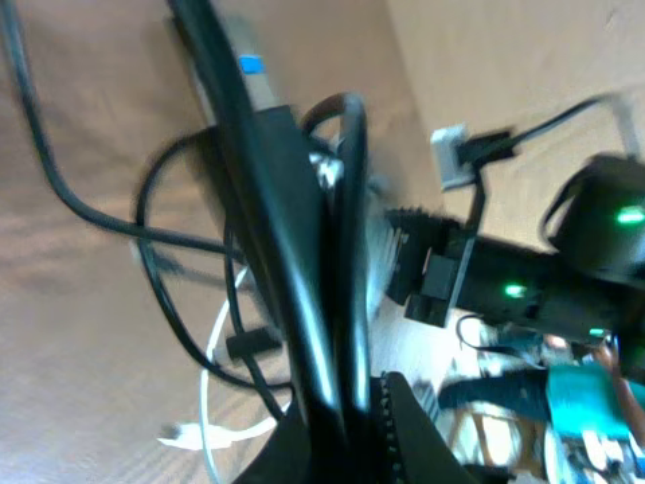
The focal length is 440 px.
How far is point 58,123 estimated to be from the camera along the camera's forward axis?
30.8cm

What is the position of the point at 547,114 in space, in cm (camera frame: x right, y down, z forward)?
(41.8, -23.6, 77.4)

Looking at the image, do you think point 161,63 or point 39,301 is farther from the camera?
point 161,63

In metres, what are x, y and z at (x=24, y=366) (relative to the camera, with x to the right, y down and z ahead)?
(-0.174, 0.073, 0.270)

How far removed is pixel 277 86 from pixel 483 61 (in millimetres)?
480

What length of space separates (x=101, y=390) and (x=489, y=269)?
0.880 ft

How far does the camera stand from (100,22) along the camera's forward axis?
0.344 metres

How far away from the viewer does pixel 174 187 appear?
375 mm

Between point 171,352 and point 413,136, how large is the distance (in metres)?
0.646

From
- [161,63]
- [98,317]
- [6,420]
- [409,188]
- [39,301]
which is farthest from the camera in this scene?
[409,188]

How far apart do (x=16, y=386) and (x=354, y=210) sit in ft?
0.896

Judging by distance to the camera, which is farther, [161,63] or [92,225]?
[161,63]

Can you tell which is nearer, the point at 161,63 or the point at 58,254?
the point at 58,254

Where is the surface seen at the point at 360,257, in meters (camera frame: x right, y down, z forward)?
(0.007, 0.003, 0.080)

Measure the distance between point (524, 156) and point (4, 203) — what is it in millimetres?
811

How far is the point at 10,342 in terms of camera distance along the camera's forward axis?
0.267 meters

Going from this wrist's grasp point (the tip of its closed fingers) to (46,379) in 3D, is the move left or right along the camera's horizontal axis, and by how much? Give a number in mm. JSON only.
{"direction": "left", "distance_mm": 174}

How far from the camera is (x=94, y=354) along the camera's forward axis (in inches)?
11.92

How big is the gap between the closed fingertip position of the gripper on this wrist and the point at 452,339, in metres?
0.807

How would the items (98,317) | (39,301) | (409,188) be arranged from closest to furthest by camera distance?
(39,301) < (98,317) < (409,188)

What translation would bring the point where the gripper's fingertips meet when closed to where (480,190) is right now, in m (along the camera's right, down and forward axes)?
(0.098, -0.068, 0.188)

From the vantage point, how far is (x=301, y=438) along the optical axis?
0.065 m

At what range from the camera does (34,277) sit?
282 mm

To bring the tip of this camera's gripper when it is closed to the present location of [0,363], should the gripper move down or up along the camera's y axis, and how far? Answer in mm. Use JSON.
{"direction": "down", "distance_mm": 35}

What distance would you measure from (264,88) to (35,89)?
0.238 m

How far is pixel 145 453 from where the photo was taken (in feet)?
1.048

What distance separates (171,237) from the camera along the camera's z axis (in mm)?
349
